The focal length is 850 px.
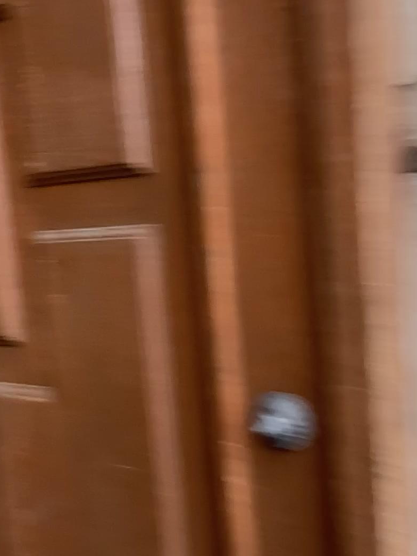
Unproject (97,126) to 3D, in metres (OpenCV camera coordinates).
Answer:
(-0.13, -0.18, 1.03)

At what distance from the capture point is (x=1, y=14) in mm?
1111

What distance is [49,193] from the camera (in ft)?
3.67

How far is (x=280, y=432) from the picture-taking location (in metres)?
0.93

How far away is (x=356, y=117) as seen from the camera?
2.61 ft

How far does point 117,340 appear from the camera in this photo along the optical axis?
41.9 inches

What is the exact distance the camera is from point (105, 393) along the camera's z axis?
1090 millimetres

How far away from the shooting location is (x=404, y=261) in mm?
848

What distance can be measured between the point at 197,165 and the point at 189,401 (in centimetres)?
28

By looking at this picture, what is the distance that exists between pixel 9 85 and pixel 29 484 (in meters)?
0.56

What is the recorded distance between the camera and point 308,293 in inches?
35.5

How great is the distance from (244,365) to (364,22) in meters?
0.37

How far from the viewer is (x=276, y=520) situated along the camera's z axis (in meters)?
0.95

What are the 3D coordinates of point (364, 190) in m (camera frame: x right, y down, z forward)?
(0.14, -0.08, 0.80)

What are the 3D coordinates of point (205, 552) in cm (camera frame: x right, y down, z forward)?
(0, 34, 104)
